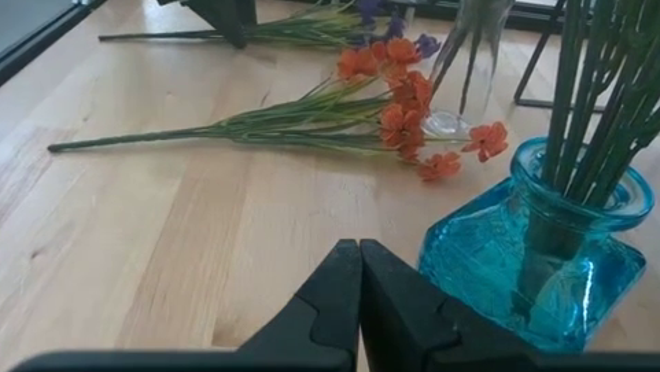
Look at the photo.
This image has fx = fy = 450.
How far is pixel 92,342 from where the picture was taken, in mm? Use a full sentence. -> The depth of pixel 92,342 is 214 mm.
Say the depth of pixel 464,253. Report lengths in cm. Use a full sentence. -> Pixel 464,253 has a depth from the camera of 17.3 cm.
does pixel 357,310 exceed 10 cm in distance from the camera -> No.
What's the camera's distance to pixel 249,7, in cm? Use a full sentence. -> From the lens, pixel 249,7 is about 50.7 cm away.
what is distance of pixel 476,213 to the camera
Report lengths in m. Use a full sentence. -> The estimated depth of pixel 476,213 from the camera is 0.182 m.
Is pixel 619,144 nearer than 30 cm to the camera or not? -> Yes.
